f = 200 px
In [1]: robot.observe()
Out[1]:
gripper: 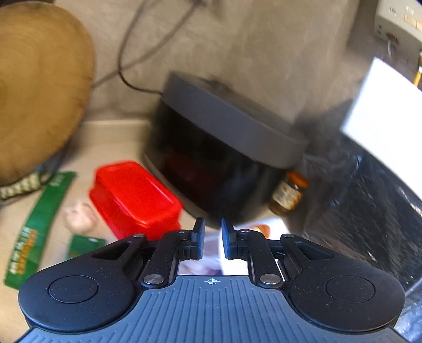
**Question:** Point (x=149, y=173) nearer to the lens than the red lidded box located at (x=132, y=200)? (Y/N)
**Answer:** N.

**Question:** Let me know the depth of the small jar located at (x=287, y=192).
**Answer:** 45.9 centimeters.

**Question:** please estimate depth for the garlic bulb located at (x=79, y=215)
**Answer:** 22.3 centimeters.

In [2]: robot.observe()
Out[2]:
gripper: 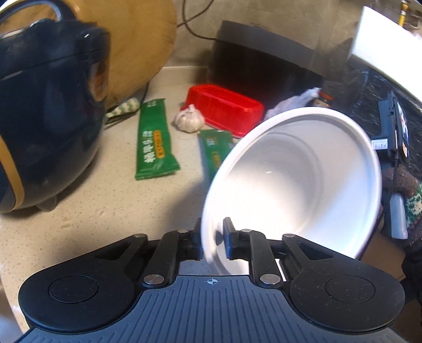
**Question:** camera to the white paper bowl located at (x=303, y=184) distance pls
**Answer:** 15.9 centimeters.

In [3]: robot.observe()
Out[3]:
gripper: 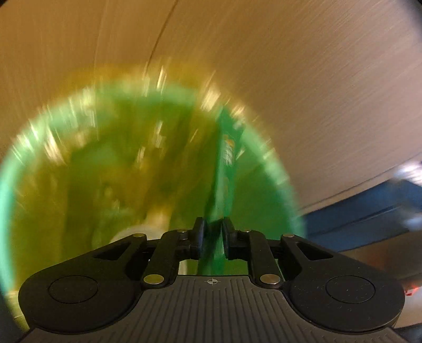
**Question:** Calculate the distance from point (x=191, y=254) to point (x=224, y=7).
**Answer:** 18.9 centimeters.

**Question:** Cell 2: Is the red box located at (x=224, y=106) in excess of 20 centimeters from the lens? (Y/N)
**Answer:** Y.

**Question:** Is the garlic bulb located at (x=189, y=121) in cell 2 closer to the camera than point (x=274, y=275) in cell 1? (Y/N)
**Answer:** N.

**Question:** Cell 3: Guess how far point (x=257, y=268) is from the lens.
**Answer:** 6.5 centimeters.

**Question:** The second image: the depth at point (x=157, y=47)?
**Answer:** 31.7 centimeters.

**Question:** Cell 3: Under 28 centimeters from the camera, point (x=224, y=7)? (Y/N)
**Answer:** Y.

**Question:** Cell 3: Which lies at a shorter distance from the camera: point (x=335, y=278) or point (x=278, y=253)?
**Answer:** Point (x=335, y=278).

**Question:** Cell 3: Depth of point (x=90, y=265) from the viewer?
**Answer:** 5.9 centimeters.

